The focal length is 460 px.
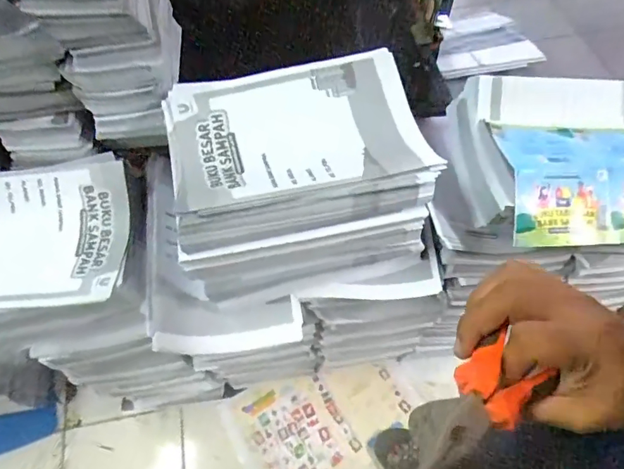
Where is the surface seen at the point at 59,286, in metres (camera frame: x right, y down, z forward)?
(-0.367, 0.076, 0.673)

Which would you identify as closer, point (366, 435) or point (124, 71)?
point (124, 71)

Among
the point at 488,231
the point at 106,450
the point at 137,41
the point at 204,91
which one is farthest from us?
the point at 106,450

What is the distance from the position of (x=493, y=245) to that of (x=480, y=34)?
684 millimetres

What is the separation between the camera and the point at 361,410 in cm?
120.0

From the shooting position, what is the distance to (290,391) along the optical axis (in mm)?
1219

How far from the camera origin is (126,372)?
2.963 feet

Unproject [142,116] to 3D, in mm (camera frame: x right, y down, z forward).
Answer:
(-251, -173, 684)

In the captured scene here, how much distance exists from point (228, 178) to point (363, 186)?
6.80 inches

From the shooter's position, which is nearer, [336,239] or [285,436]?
[336,239]

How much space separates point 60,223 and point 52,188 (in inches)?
2.15

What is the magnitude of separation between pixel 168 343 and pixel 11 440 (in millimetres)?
888

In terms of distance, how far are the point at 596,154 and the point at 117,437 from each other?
1.22 meters

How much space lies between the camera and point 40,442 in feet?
3.83

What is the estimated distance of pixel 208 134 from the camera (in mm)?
641

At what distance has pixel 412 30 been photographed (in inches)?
36.66

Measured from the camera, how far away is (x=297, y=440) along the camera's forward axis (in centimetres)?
116.8

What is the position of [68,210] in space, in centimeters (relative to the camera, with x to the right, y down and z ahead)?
(-37.3, -3.7, 70.7)

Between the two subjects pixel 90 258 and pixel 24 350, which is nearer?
pixel 90 258

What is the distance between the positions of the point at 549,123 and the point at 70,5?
726 millimetres

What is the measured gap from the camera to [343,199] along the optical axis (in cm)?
57.6

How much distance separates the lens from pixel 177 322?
2.162ft

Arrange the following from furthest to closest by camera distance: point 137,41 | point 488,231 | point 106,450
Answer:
point 106,450 > point 488,231 > point 137,41
